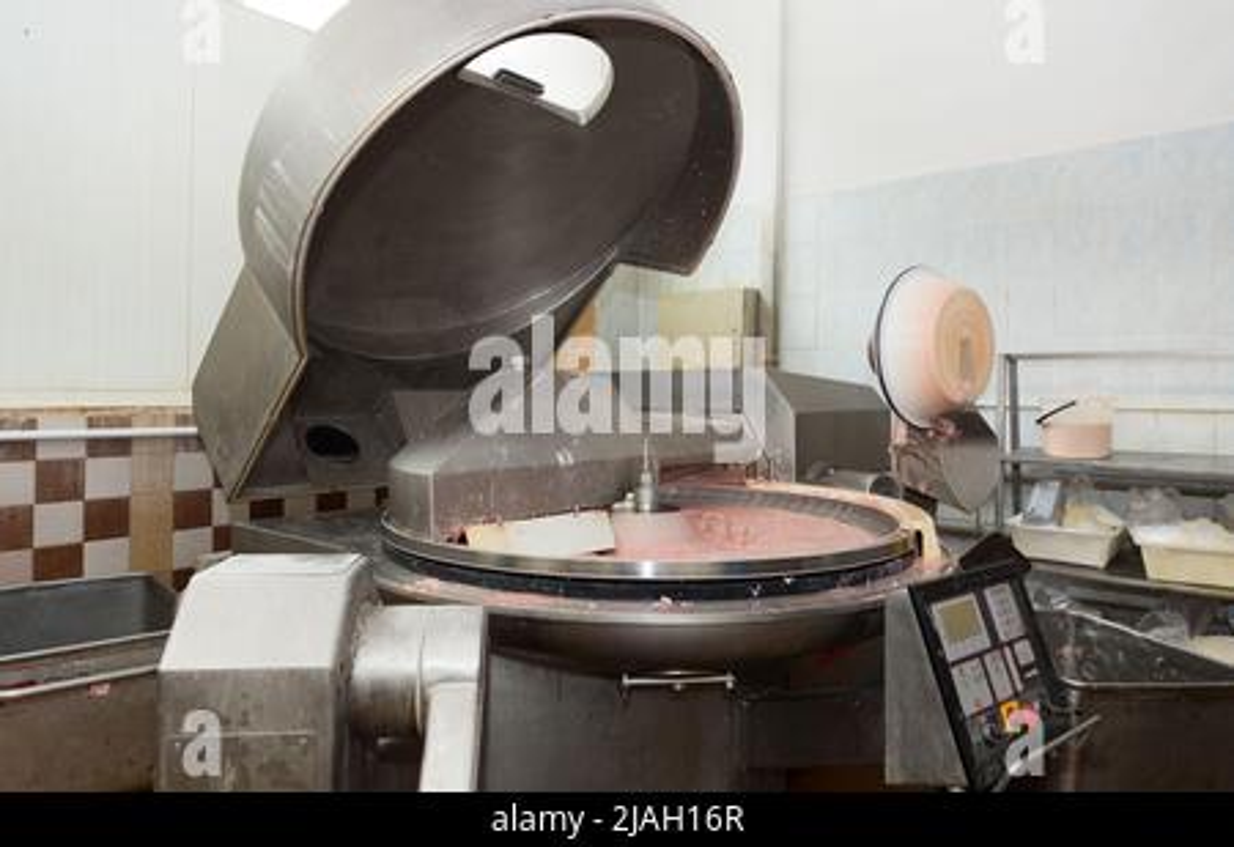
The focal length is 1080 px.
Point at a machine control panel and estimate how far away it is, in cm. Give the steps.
Position in the image: (991, 664)
Edge pixels: (974, 552), (1005, 782)
Size in the image = sqrt((1005 - 974)**2 + (782 - 552)**2) = 232 px
Real size ~ 51.1 cm
Depth = focal length * real size / size in the image = 1080 * 51.1 / 232 = 237.9 cm
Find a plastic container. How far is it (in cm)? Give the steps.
Position in the image: (1068, 544)
Edge pixels: (1013, 538), (1117, 549)
Size in the image = sqrt((1117 - 1013)**2 + (549 - 538)**2) = 105 px
Real size ~ 39.1 cm
Depth = focal length * real size / size in the image = 1080 * 39.1 / 105 = 402.2 cm
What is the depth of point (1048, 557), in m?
4.109
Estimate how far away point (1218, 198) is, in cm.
417.0
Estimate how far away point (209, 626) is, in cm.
198.4
